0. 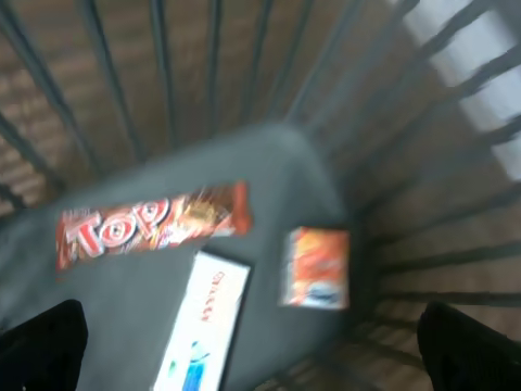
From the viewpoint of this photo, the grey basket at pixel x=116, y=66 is 21 centimetres away.
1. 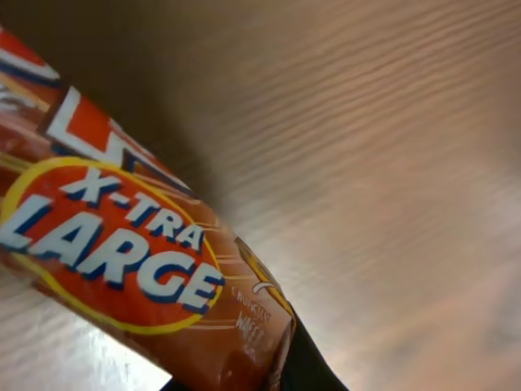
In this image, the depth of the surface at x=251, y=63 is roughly 11 centimetres.
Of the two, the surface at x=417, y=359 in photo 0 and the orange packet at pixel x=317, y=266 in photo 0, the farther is the orange packet at pixel x=317, y=266 in photo 0.
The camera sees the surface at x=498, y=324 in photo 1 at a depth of 17 centimetres.
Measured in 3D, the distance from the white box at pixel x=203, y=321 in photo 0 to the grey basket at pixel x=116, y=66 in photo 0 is 22 centimetres.
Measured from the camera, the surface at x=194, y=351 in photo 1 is 6 centimetres away.
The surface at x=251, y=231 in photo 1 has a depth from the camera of 12 centimetres.
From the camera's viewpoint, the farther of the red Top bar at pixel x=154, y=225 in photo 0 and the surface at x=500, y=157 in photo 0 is the red Top bar at pixel x=154, y=225 in photo 0.
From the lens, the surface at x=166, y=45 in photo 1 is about 10 centimetres away.
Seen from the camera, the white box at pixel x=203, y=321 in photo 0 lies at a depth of 31 centimetres.
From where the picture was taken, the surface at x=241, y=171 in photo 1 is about 11 centimetres away.
